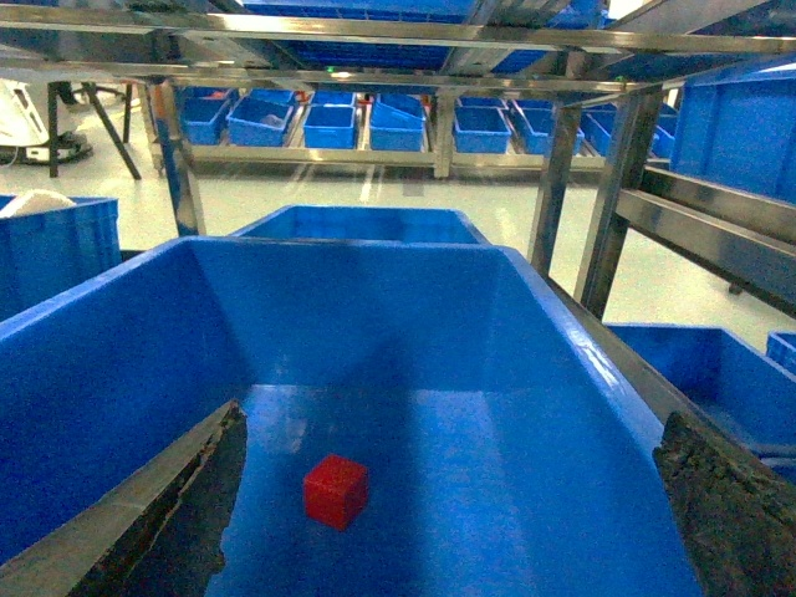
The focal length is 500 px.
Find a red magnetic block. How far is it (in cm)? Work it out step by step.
Location: (337, 489)
Edges: (304, 479), (365, 503)
Apparent span = √((365 − 304)² + (503 − 479)²) = 66 px
True span ≈ 5.2 cm
Depth = focal length × true span ÷ apparent span = 500 × 5.2 ÷ 66 = 39.4 cm
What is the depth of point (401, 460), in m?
0.459
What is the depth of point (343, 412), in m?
0.526
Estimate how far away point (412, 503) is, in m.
0.409
